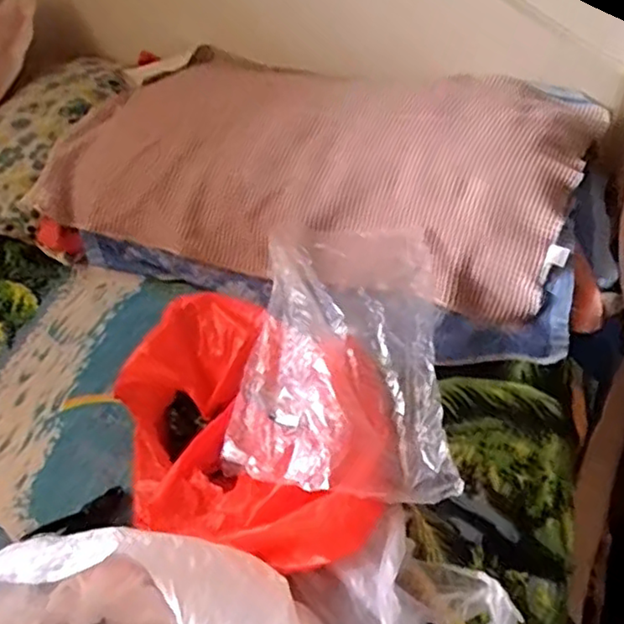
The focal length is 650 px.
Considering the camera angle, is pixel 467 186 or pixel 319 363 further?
pixel 467 186

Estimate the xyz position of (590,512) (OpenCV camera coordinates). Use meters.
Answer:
(0.282, 0.203, 0.663)

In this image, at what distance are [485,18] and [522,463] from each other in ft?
2.64

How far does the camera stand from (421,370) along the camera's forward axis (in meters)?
0.62

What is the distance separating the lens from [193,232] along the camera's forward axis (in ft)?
2.68

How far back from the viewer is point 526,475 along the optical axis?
65.4 cm

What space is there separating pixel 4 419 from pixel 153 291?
235 mm

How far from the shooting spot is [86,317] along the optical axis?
832 mm

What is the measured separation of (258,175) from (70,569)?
511 millimetres

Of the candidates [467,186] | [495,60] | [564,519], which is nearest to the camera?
[564,519]

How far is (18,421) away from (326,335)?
387 millimetres

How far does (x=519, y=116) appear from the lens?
0.78 metres

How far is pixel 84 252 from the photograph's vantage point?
2.832 ft

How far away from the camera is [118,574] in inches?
21.27

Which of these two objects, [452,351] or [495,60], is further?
[495,60]

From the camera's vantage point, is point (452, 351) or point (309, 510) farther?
point (452, 351)

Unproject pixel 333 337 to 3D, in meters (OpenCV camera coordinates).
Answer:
(0.020, 0.024, 0.619)

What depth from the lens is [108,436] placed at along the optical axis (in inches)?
28.83

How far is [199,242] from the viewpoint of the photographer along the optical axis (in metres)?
0.82

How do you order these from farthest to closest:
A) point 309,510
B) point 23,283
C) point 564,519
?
point 23,283 > point 564,519 > point 309,510

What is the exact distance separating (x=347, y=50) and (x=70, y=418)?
80.1 centimetres

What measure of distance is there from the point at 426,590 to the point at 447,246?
34.3 centimetres

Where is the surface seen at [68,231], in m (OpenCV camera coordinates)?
(-0.316, -0.105, 0.847)
